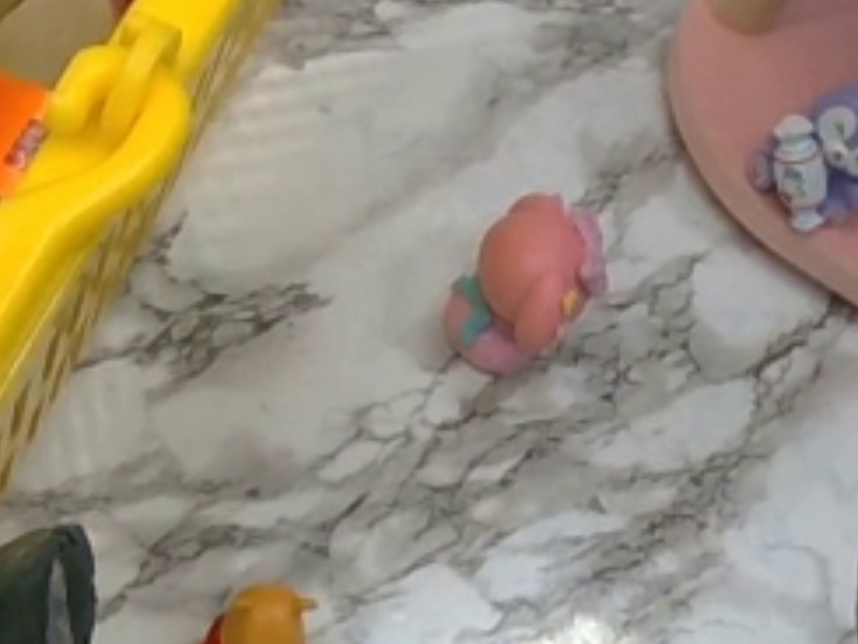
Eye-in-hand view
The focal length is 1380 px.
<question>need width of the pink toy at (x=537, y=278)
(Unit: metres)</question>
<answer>That'd be about 0.039 m.</answer>
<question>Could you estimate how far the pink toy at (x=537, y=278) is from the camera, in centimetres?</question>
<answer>Approximately 44.8 cm.</answer>
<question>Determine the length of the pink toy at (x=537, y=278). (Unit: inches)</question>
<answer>Around 2.6 in long.</answer>
